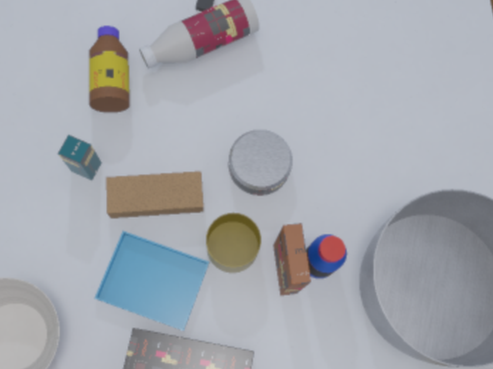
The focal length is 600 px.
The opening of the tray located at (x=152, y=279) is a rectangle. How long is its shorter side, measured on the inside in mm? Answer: Approximately 88mm
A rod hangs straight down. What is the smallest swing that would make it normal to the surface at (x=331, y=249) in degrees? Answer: Approximately 1 degree
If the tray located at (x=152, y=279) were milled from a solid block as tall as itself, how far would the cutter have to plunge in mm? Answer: Approximately 12mm
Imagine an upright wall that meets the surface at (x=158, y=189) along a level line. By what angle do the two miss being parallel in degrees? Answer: Approximately 90 degrees
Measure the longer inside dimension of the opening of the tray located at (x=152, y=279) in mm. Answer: Approximately 114mm
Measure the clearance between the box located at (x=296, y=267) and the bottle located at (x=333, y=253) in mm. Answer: Approximately 13mm
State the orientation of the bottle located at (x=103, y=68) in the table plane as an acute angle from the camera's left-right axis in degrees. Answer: Approximately 86 degrees
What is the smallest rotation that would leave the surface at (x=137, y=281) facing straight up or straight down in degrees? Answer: Approximately 0 degrees
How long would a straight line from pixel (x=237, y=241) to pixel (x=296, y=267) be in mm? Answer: Approximately 144mm
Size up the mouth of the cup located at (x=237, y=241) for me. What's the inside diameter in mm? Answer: Approximately 67mm
